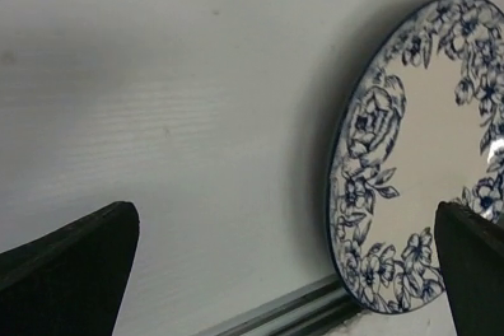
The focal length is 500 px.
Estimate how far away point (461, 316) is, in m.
0.13
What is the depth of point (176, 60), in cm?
20.9
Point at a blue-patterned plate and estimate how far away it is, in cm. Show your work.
Location: (434, 121)
Edge pixels: (365, 306), (487, 1)
Span in the image = √((487 - 365)² + (306 - 1)²) = 328 px
Real span ≈ 21.1 cm
Distance = focal length · real span / span in the image = 500 · 21.1 / 328 = 32.2 cm
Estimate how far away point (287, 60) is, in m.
0.25
